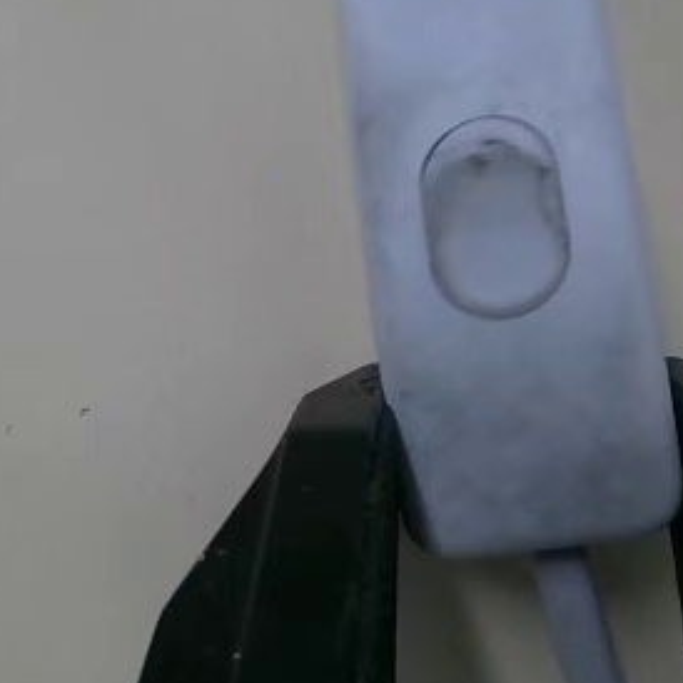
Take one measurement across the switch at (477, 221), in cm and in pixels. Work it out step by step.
Actual size ≈ 1.1 cm
Endpoints: (428, 229), (561, 210)
Size in the image = √((561 − 428)² + (229 − 210)²) = 134 px
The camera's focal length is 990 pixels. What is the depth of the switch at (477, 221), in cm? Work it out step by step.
Depth = focal length × actual size ÷ size in the image = 990 × 1.1 ÷ 134 = 8.1 cm
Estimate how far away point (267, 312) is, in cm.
10.6
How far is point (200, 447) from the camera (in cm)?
10.5
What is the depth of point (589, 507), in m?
0.081
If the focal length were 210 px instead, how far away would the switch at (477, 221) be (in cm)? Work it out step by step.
Depth = focal length × actual size ÷ size in the image = 210 × 1.1 ÷ 134 = 1.7 cm
